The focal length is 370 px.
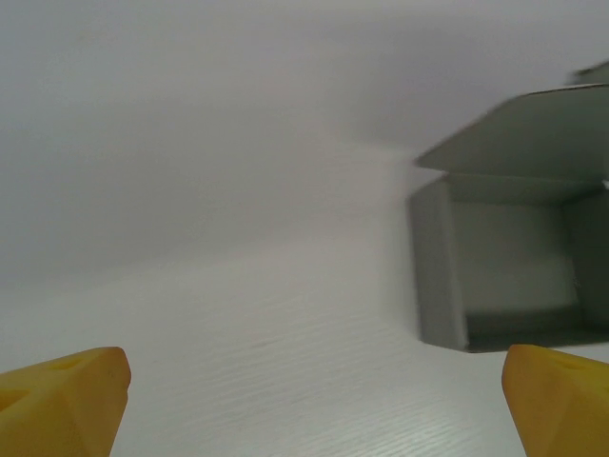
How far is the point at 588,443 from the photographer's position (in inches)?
2.61

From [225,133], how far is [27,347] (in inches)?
6.30

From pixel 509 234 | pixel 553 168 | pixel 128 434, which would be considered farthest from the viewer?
pixel 509 234

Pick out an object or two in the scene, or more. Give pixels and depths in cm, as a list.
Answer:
- box (514,266): 28.7 cm

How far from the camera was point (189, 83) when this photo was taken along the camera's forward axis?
23.9 centimetres

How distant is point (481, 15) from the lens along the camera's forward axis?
1.098ft

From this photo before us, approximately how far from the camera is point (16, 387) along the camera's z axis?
72 millimetres

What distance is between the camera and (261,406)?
0.213 m

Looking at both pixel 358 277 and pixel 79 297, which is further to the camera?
pixel 358 277

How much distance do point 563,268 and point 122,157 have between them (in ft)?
1.105

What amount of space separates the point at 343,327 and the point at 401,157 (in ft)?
0.430

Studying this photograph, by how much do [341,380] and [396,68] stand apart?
0.234 metres

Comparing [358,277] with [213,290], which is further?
[358,277]

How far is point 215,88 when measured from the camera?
0.244 m

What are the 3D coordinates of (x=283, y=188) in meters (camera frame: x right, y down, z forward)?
(-0.012, -0.026, 0.244)

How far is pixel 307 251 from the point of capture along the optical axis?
0.240 m

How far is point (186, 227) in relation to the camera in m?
0.221

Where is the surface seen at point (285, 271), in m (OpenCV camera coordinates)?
(-0.010, 0.027, 0.233)
